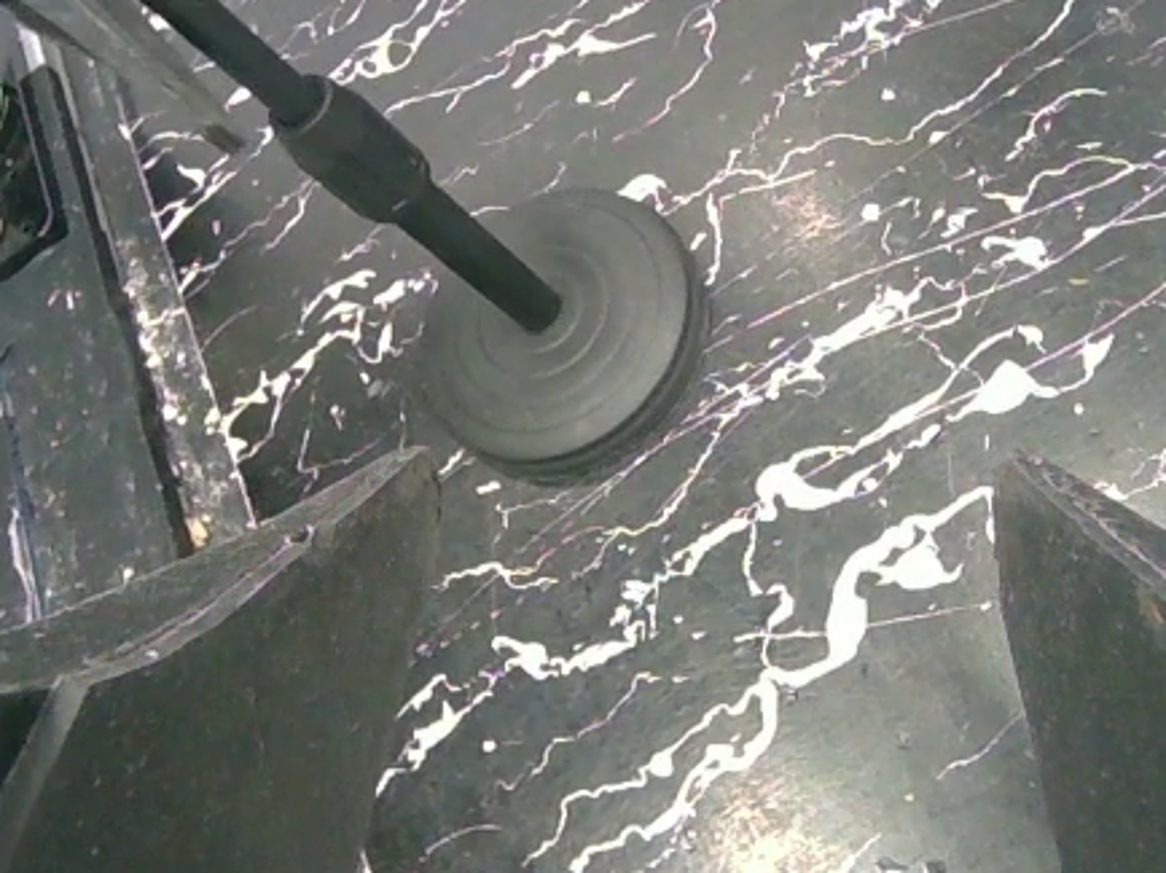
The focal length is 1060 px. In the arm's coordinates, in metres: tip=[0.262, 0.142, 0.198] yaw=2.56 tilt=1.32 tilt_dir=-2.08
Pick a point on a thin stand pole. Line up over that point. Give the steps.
Thin stand pole: at (358, 149)
Going straight down, the gripper lands at: (904, 665)
Offset right in the picture ≈ -0.109 m
Offset up in the picture ≈ 0.111 m
Picture right, in the arm's axes = (cos(yaw), sin(yaw)) = (cos(2.56), sin(2.56)) = (-0.836, 0.549)
Picture up, in the arm's axes = (-sin(yaw), cos(yaw)) = (-0.549, -0.836)
Move = offset right × picture right + offset up × picture up = -0.109 × (-0.836, 0.549) + 0.111 × (-0.549, -0.836) = (0.030, -0.153) m
Target = tip + move = (0.262, 0.142) + (0.030, -0.153) = (0.292, -0.011) m
Distance to move = √(0.030² + (-0.153)²) = 0.156 m
Already lined up (within 0.02 m)? 0.156 ≥ 0.02, so no
